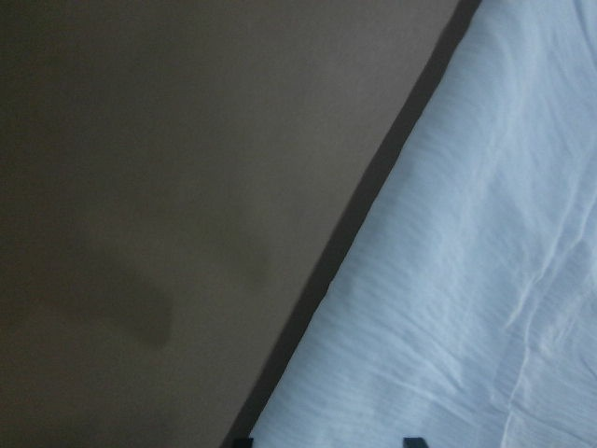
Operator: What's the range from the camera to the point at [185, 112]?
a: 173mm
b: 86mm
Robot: a
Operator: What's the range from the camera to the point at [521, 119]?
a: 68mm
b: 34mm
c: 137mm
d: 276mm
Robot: d
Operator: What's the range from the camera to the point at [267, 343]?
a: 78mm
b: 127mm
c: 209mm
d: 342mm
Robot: c
